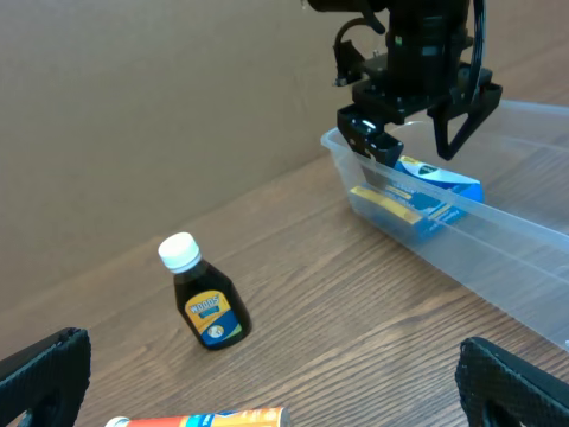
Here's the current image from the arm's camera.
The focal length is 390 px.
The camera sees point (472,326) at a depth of 281 mm.
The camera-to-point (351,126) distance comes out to 335 mm.
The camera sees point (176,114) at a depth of 548 mm.
